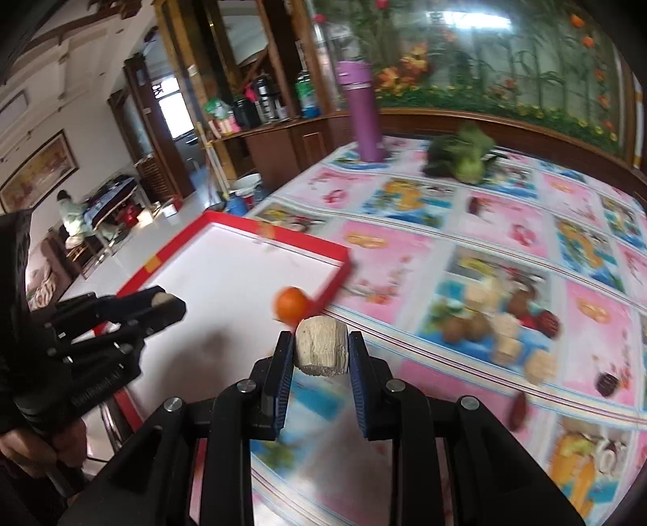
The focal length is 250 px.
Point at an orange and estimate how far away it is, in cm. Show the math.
Position in the image: (290, 302)
Edge pixels: (278, 319), (303, 291)
Apparent size = sqrt((303 - 278)**2 + (319 - 291)**2) = 38 px
Actual size ~ 3.2 cm
Distance = focal length * actual size / apparent size = 250 * 3.2 / 38 = 21.1 cm
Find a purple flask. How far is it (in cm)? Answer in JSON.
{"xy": [354, 75], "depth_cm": 35.1}
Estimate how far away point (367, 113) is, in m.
0.406
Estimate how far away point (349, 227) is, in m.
0.318
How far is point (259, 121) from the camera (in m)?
1.474
